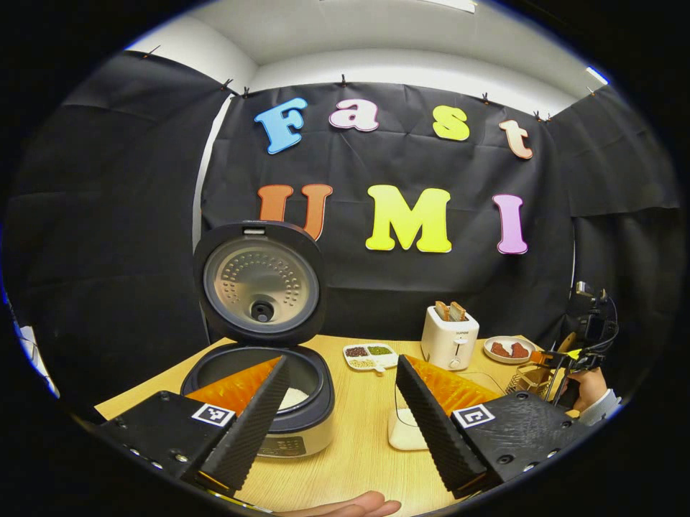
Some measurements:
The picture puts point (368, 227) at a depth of eighty-five centimetres.
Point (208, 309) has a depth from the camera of thirty-four centimetres.
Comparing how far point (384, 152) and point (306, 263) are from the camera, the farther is point (384, 152).
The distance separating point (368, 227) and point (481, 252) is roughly forty-six centimetres.
